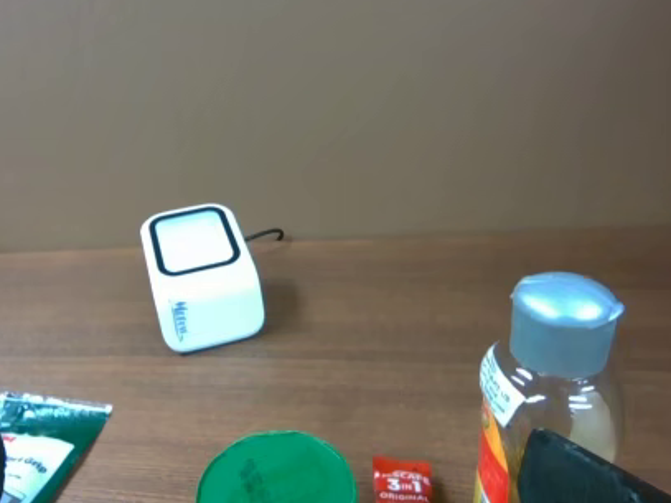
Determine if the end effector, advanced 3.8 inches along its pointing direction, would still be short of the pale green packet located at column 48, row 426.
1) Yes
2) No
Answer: 1
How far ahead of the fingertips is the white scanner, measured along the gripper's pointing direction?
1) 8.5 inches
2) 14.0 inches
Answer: 2
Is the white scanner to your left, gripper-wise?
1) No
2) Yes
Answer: 2
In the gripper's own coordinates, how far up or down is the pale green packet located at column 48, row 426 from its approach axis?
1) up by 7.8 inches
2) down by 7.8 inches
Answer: 2
